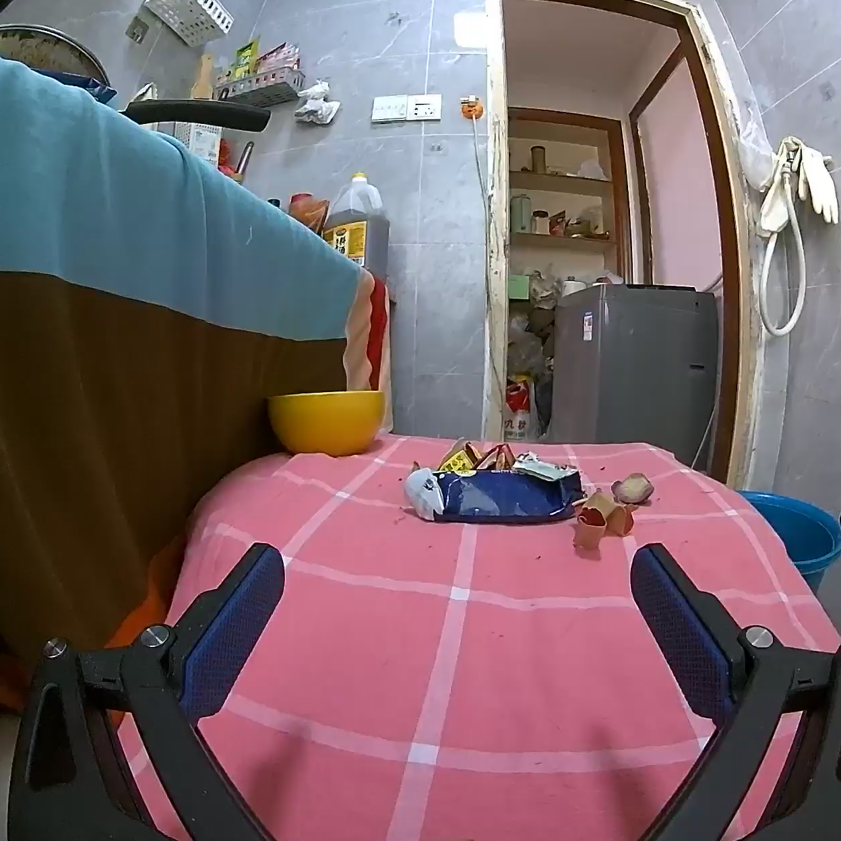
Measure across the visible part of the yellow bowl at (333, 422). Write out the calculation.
Real size ≈ 11.9 cm
Opposite edges: (272, 427), (382, 421)
Apparent size = sqrt((382 - 272)^2 + (427 - 421)^2) = 110 px
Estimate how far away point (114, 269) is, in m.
0.139
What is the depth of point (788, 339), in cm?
83.4
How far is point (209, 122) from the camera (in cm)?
30.0
